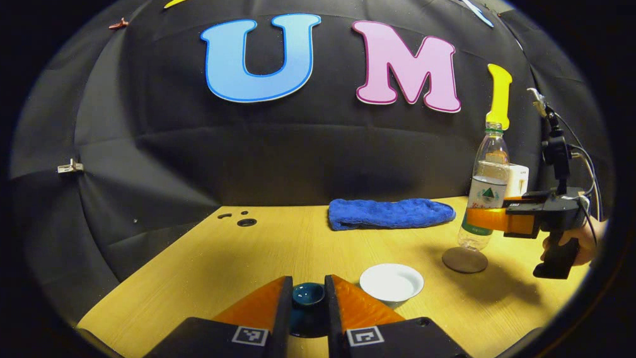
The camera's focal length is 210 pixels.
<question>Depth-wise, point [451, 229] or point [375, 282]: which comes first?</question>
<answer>point [375, 282]</answer>
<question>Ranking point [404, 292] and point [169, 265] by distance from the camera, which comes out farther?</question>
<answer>point [169, 265]</answer>
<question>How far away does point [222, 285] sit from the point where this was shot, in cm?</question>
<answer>approximately 25.3 centimeters</answer>
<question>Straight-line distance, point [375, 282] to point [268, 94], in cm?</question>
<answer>approximately 50.1 centimeters</answer>
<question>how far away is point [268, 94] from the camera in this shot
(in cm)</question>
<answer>approximately 45.8 centimeters</answer>
